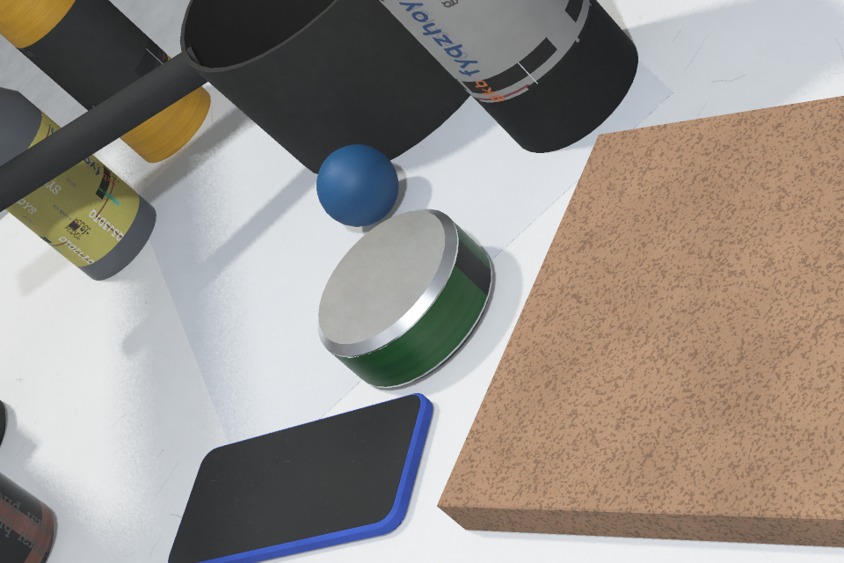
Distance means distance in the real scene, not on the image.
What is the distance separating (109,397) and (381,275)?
0.245 metres

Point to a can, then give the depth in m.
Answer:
(404, 298), 0.864 m

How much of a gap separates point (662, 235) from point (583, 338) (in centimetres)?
5.5

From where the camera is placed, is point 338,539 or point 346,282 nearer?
point 338,539

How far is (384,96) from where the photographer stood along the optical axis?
989 millimetres

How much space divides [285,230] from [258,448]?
6.65 inches

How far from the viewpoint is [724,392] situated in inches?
28.04

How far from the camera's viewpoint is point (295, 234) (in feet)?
3.400

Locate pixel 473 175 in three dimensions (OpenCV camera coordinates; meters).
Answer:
(0.026, -0.054, 0.956)

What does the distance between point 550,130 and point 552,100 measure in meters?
0.019

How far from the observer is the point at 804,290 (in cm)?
71.7

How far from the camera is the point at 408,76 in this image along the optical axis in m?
0.985

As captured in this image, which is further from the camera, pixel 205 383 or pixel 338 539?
pixel 205 383

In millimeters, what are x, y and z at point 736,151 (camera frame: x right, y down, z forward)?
(133, -55, 795)

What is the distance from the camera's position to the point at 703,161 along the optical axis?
80.5 cm

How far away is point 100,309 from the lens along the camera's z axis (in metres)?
1.135

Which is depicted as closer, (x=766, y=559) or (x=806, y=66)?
(x=766, y=559)

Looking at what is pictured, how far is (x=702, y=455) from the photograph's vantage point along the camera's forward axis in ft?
2.296
